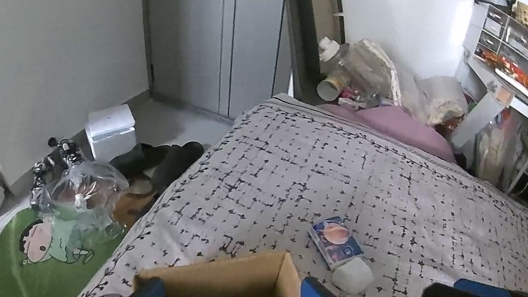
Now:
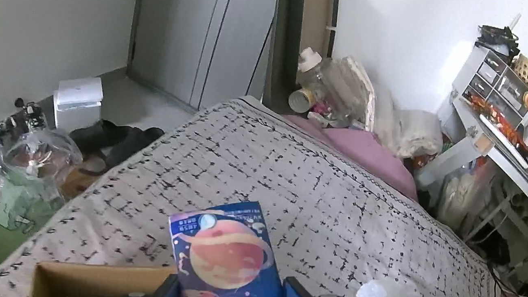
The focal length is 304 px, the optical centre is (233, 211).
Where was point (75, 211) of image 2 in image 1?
[149, 226]
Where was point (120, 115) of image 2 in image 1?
[155, 136]
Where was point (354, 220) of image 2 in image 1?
[404, 190]
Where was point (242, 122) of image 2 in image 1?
[282, 118]
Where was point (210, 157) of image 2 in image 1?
[263, 155]
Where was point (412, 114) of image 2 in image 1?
[433, 81]
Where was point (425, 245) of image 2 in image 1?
[472, 202]
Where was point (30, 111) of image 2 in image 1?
[66, 147]
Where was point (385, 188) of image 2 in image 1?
[425, 155]
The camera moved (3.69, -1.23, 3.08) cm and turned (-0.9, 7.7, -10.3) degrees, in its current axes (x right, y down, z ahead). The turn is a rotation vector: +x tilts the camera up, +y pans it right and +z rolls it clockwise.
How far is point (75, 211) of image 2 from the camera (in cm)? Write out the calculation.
Match in image 1: (149, 226)
Lens distortion: too large to triangulate
Depth ≈ 36.4 cm
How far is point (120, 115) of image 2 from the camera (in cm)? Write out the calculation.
Match in image 1: (155, 136)
Lens distortion: too large to triangulate
Depth ≈ 126.3 cm
